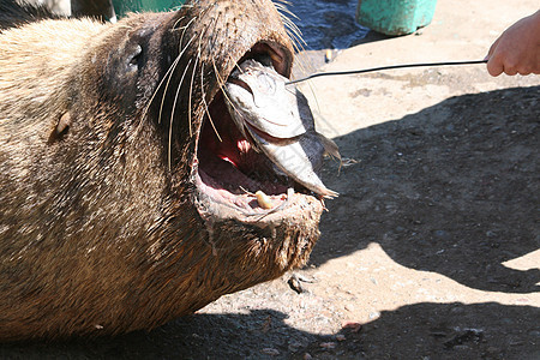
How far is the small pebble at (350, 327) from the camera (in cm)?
369.3
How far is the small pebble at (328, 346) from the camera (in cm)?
352.3
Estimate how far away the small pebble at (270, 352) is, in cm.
347.3
